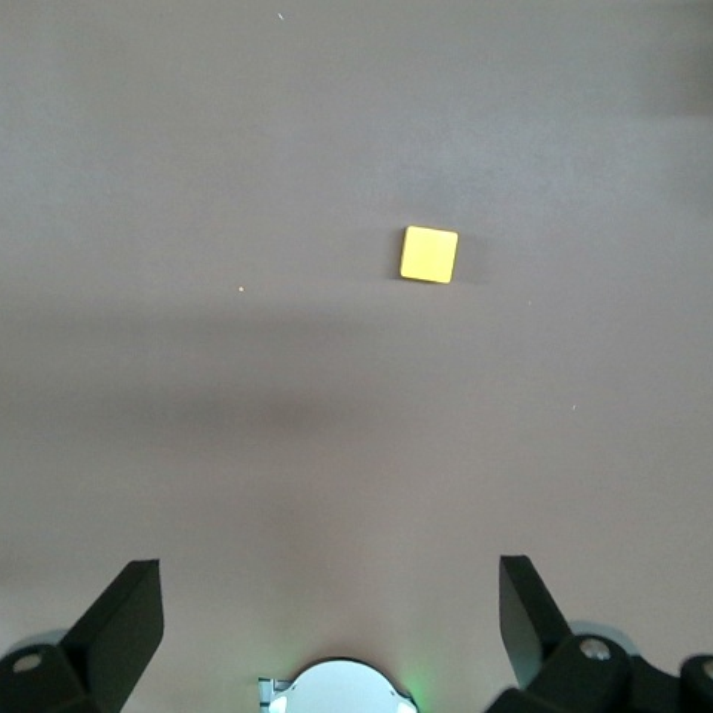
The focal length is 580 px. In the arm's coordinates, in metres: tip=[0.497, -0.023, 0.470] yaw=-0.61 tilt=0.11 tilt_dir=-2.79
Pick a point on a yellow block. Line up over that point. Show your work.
Yellow block: pixel (431, 254)
Spot straight below the gripper: (382, 324)
Gap right in the picture ≈ 0.050 m
Gap up in the picture ≈ 0.075 m
Picture right, in the arm's axes = (cos(yaw), sin(yaw)) = (cos(-0.61), sin(-0.61)) = (0.820, -0.573)
Picture up, in the arm's axes = (-sin(yaw), cos(yaw)) = (0.573, 0.820)
Move = gap right × picture right + gap up × picture up = 0.050 × (0.820, -0.573) + 0.075 × (0.573, 0.820) = (0.084, 0.033) m
Goal = tip + move = (0.497, -0.023) + (0.084, 0.033) = (0.581, 0.010) m
Length of the move = √(0.084² + 0.033²) = 0.090 m
Already lined up (within 0.02 m)? 0.090 ≥ 0.02, so no
